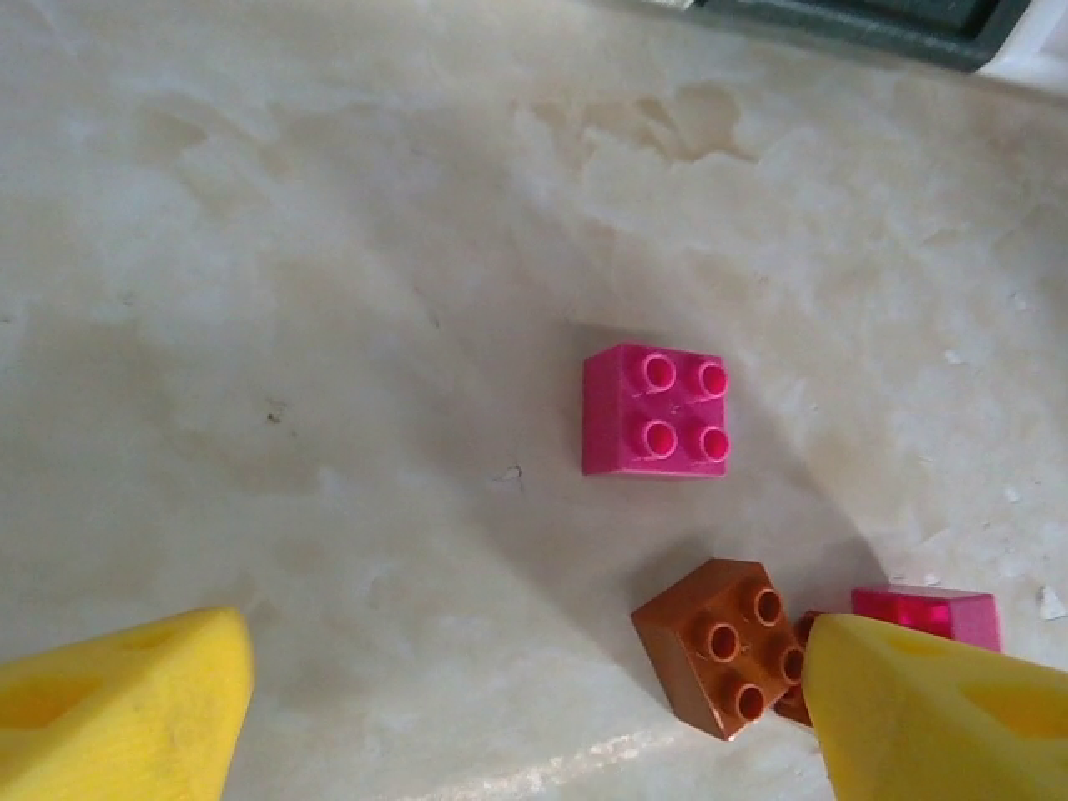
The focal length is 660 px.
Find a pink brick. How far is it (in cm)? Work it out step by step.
Location: (656, 409)
Opposite edges: (583, 410), (726, 410)
Size in pixels = 726 - 583 = 143 px
Actual size ≈ 3.7 cm
Distance = focal length · actual size / size in pixels = 660 · 3.7 / 143 = 17.1 cm
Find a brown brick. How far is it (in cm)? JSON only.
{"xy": [721, 644], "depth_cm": 15.5}
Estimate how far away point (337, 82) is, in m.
0.162
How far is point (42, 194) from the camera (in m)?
0.134
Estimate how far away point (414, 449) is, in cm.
15.6
